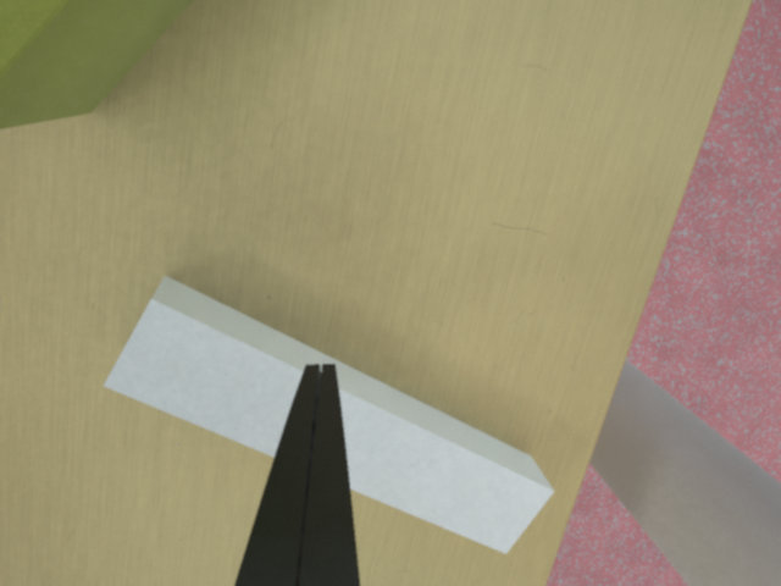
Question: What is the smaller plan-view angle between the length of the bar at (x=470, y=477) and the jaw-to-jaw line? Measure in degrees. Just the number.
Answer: 33

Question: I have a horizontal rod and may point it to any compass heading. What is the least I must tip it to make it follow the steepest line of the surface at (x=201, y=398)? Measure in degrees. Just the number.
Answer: 0

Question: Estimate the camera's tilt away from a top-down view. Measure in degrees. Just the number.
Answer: 22

